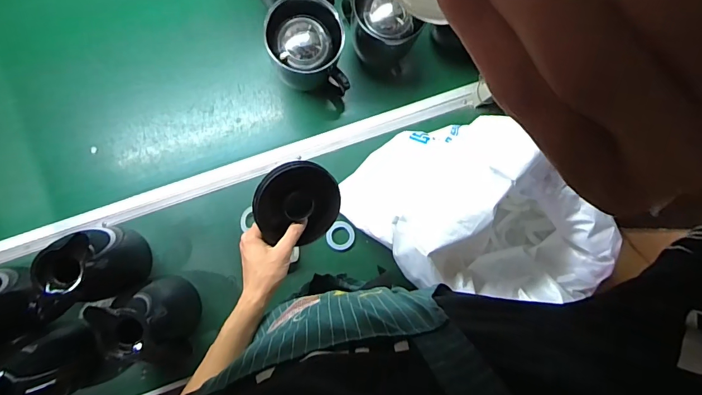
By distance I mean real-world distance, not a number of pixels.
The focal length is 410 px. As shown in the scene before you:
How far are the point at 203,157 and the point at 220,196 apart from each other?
8.8 centimetres

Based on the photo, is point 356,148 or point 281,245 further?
point 356,148

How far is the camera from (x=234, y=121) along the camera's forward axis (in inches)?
32.53

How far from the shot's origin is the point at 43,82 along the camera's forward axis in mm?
808

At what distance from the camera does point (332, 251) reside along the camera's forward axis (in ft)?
2.705

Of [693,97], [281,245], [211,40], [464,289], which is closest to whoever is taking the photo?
[693,97]

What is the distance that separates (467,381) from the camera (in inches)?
10.25

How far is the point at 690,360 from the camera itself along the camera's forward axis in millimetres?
239

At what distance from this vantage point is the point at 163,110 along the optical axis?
81.7 centimetres

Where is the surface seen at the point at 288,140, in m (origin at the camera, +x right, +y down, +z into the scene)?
(-0.128, -0.116, 0.844)

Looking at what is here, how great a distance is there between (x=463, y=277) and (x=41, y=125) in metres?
0.846

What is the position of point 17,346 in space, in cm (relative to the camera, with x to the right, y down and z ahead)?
(-55.7, 24.8, 68.5)

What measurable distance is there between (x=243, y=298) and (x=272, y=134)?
397mm

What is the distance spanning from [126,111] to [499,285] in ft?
2.554

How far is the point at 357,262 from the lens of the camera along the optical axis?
0.824 meters

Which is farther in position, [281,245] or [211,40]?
[211,40]

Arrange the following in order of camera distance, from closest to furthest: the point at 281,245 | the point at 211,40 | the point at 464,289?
the point at 281,245
the point at 464,289
the point at 211,40

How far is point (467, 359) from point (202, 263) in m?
0.646

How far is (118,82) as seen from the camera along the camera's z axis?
0.822 metres

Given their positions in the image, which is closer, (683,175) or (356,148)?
(683,175)

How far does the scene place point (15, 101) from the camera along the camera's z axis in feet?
2.601

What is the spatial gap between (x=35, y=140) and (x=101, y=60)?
20.1cm

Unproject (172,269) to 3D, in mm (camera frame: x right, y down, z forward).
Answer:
(-347, 140, 797)
